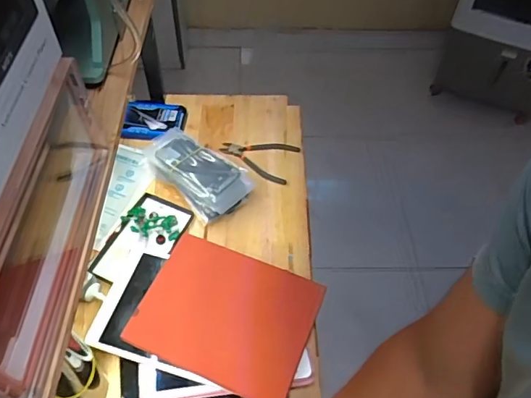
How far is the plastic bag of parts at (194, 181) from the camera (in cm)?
89.8
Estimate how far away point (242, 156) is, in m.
0.943
